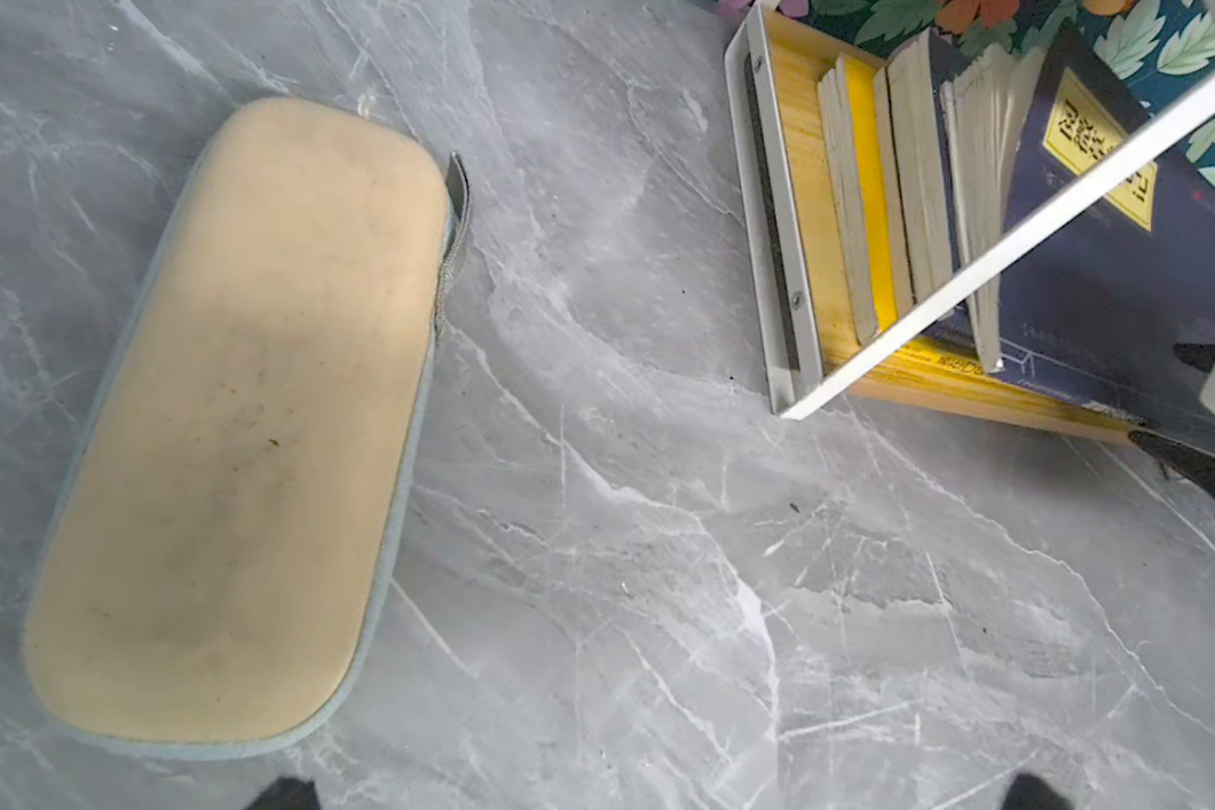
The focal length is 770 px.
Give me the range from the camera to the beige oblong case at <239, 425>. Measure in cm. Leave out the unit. 19.1
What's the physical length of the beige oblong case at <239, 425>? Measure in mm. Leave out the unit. 171
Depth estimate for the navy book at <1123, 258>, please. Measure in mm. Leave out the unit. 346
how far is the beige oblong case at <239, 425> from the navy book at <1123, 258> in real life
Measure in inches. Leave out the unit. 14.0
